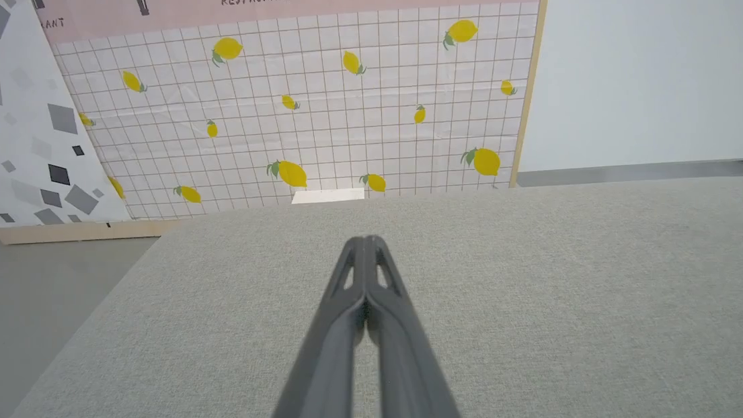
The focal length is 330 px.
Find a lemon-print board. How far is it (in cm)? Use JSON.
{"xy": [249, 103], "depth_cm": 90.6}
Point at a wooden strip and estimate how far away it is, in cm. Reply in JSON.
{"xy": [536, 44], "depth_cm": 82.2}
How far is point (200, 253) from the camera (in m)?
0.433
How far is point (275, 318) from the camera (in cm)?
31.3
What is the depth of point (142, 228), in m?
1.140
